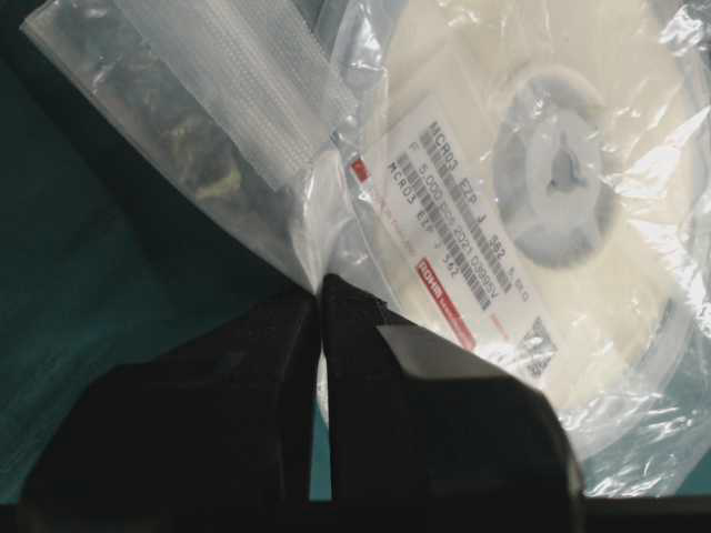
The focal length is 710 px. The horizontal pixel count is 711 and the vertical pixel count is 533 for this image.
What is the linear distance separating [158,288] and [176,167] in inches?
1.10

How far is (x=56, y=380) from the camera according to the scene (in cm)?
13.8

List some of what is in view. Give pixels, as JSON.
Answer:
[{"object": "reel", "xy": [556, 199]}]

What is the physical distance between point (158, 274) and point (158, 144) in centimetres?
2.9

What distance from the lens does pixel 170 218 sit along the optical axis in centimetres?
15.5

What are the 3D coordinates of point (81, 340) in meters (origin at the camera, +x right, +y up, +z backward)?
(-0.052, -0.016, -0.140)

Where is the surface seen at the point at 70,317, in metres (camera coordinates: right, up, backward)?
(-0.053, -0.011, -0.139)

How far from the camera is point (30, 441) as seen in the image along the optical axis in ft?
0.45

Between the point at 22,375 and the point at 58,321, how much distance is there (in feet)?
0.04

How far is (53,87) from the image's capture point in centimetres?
15.1

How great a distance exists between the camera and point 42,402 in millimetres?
137

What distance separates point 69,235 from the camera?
0.452 ft

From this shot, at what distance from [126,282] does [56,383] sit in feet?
0.08

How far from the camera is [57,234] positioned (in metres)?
0.14

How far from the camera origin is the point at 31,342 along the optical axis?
13.5cm
